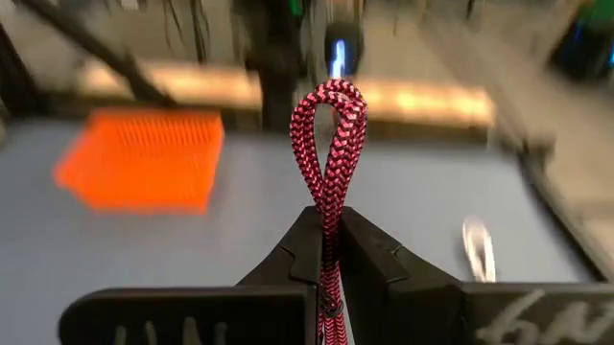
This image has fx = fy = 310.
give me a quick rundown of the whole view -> Black gripper jaws in the foreground are pinching a red and white patterned cord, with a loop sticking up above them. Behind it is a blurry grey work surface with an orange basket-like item on the left and a small shiny silver or white object on the right. Dark frame parts and a glowing blue spot are out of focus at the back.
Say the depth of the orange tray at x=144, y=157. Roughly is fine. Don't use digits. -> Four hundred six millimetres.
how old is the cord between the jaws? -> Can't tell its age from a photo.
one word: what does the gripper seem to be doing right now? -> Holding
